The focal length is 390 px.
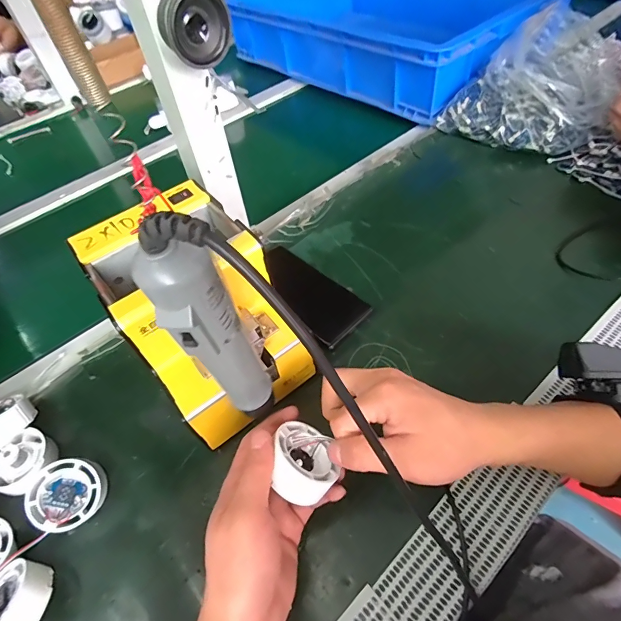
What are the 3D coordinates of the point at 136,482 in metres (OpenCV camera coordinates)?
(-0.156, 0.154, 0.348)

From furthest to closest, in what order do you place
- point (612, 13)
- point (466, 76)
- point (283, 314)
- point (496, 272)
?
point (612, 13), point (466, 76), point (496, 272), point (283, 314)

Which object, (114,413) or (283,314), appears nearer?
(283,314)

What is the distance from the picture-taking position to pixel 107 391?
0.410 m

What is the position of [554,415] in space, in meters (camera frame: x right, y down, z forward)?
(0.180, 0.077, 0.287)

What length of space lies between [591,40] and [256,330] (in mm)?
697

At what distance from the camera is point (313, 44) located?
0.729 m

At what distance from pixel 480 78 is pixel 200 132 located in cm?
48.5

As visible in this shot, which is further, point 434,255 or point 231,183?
point 434,255

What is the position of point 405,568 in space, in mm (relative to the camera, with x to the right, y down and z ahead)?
(70, 191, 288)

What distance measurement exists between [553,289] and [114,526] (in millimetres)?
497

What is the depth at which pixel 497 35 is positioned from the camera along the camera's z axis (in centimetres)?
60.8

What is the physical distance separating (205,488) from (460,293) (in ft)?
1.096

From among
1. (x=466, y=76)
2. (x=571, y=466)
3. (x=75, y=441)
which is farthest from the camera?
(x=466, y=76)

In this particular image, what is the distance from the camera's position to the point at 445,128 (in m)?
0.624

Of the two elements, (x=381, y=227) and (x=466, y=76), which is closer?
(x=381, y=227)

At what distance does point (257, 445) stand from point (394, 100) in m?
0.627

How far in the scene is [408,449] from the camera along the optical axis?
25.0cm

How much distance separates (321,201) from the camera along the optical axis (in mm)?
538

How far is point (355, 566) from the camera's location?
29.5 centimetres

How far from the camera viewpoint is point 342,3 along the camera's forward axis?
103.3 centimetres

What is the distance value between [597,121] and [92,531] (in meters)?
0.812

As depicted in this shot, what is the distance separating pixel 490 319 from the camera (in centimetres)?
42.1
